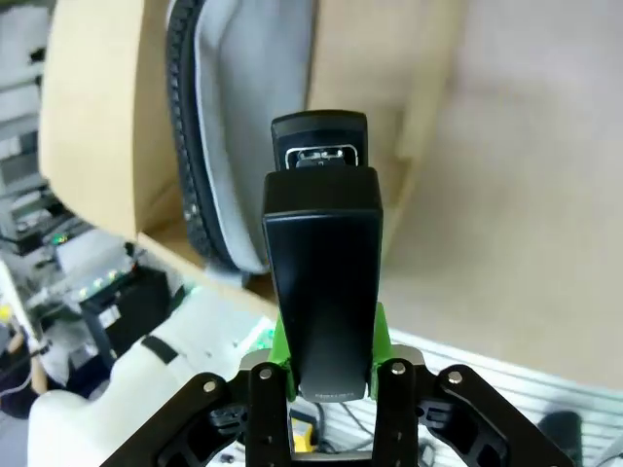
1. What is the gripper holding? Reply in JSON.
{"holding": "black stapler"}
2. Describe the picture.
A robot gripper with green fingertips holds a black stapler near a light wooden box containing a grey zippered case, with a cluttered room in the background.
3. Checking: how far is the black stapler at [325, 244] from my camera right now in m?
0.087 meters
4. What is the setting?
A cluttered lab or workshop
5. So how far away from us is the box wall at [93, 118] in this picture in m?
0.242 meters
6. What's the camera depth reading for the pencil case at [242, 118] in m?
0.200 meters
